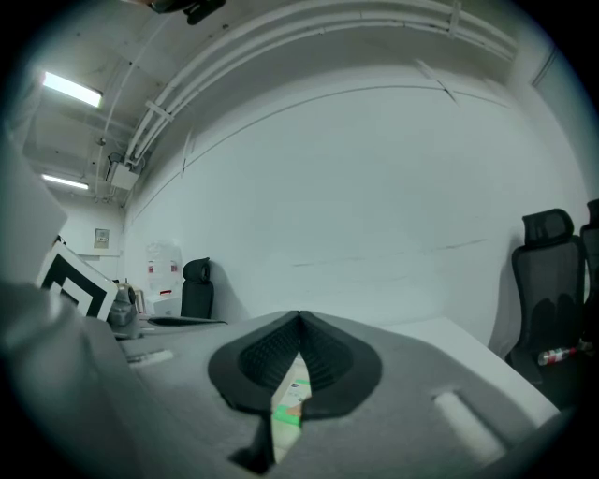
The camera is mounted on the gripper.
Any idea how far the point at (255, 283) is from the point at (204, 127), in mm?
It's about 1867 mm.
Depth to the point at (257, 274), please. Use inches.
The camera is 30.0 in from the point at (257, 274).
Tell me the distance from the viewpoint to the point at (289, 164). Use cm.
About 75.5 cm.
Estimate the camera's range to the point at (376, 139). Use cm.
Close to 60.8 cm.
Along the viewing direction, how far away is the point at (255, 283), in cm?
Roughly 76.2 cm from the viewpoint.
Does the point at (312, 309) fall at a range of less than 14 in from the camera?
Nope
